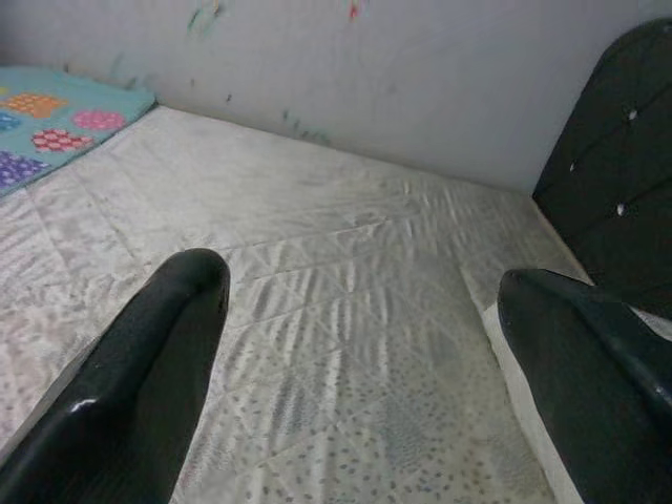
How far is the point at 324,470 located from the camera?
1.551ft

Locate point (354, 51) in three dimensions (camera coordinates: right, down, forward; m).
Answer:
(0.028, -0.567, 1.207)

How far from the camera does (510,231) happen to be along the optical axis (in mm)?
1098

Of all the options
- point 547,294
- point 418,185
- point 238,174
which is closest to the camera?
point 547,294

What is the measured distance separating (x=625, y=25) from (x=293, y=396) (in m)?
1.210

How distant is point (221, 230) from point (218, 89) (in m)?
0.683

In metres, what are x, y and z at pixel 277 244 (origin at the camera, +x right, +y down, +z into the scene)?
(-0.128, -0.016, 0.821)

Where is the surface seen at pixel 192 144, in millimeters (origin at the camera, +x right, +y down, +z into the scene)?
(-399, -284, 1120)

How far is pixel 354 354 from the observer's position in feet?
2.071

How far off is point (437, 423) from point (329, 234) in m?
0.450

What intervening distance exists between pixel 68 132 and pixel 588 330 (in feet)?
3.964

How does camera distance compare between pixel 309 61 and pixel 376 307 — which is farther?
pixel 309 61

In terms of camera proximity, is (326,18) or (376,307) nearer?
(376,307)

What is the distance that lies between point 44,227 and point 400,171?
2.952 ft

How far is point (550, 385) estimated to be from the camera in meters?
0.082

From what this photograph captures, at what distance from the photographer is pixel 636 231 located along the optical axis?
87.3cm

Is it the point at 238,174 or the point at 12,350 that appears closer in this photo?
the point at 12,350

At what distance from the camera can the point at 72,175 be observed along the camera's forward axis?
0.866 m

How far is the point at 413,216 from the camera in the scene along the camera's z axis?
1.051 meters

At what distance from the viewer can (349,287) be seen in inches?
30.05

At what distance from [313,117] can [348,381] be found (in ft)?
3.085

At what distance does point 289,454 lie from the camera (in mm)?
480

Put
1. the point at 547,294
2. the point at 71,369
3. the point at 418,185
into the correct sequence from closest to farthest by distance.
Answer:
the point at 71,369
the point at 547,294
the point at 418,185
